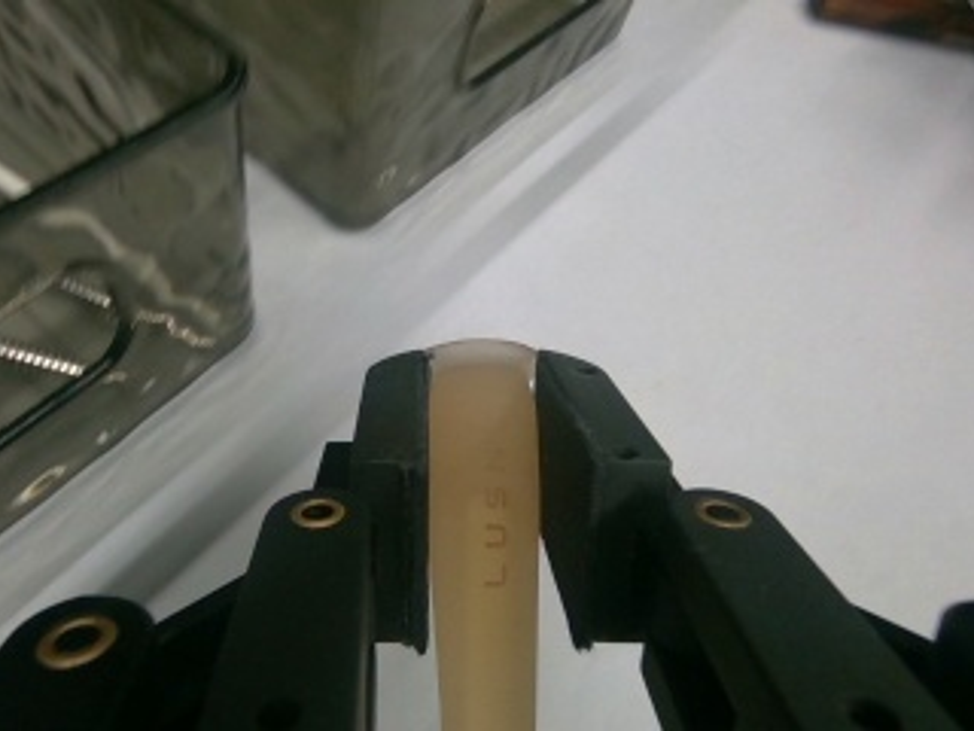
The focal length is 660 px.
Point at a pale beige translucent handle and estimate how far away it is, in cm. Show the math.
Pixel: (485, 504)
Opposite edges: (430, 536), (537, 536)
Apparent span = 537 - 430 = 107 px
Physical span: about 1.3 cm
Depth = focal length * physical span / apparent span = 660 * 1.3 / 107 = 8.0 cm
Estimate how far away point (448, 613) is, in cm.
7.5
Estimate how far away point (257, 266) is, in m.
0.178
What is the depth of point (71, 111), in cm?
16.2
